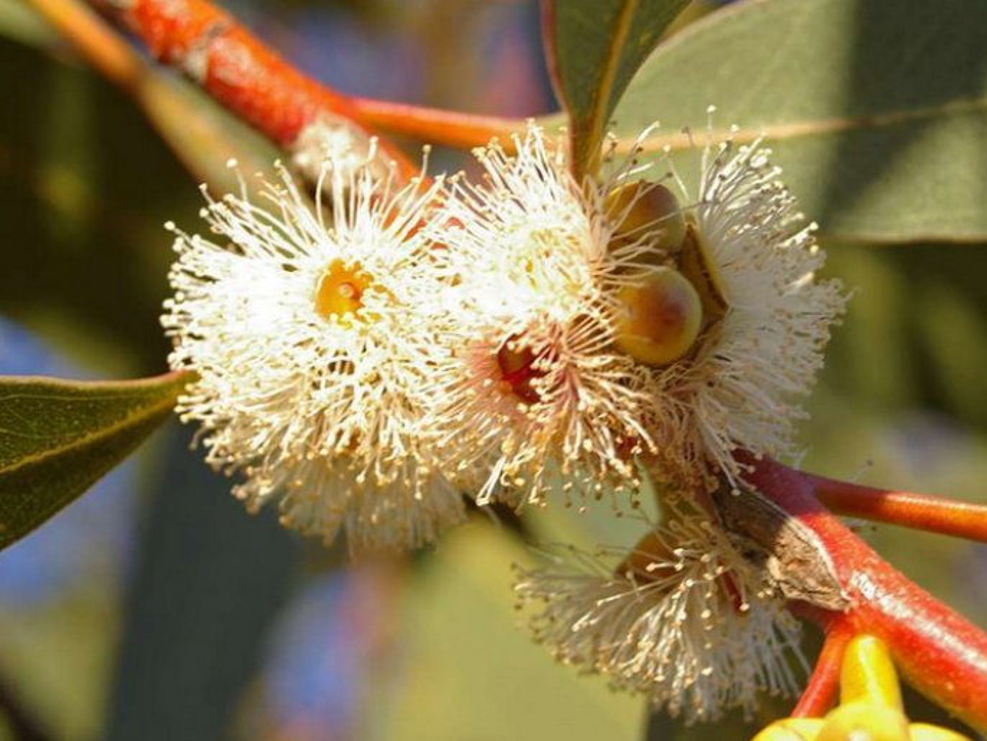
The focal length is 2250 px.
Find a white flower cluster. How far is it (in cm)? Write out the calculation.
Location: (515, 369)
Opposite edges: (176, 288), (786, 438)
Apparent span = √((786 - 176)² + (438 - 288)²) = 628 px
Real span ≈ 4.0 cm
Depth = focal length × real span / apparent span = 2250 × 4.0 / 628 = 14.3 cm
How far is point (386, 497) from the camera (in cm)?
15.2
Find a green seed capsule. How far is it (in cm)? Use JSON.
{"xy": [659, 317], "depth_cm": 13.3}
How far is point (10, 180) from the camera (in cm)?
21.8
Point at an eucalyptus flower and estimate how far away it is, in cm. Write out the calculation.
Location: (318, 353)
Opposite edges: (281, 169), (356, 546)
Apparent span = √((356 - 281)² + (546 - 169)²) = 384 px
Real span ≈ 2.6 cm
Depth = focal length × real span / apparent span = 2250 × 2.6 / 384 = 15.2 cm
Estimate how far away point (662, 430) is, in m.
0.14
